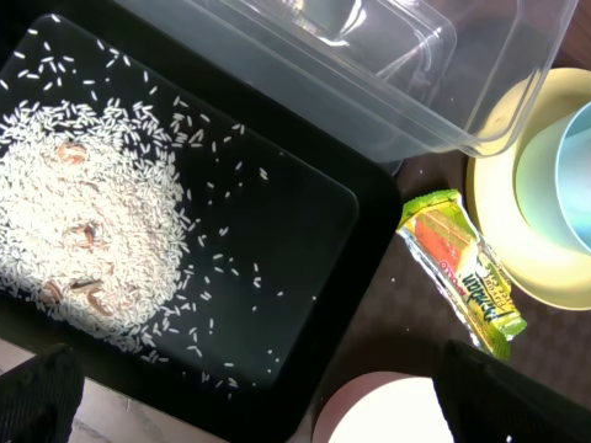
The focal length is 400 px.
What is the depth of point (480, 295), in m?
0.301
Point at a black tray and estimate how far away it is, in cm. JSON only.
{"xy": [313, 219], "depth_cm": 28.1}
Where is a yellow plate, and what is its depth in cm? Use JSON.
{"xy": [566, 278], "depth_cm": 31.7}
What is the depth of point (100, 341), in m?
0.249
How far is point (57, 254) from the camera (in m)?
0.246
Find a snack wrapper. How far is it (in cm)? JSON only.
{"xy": [450, 247], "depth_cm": 29.6}
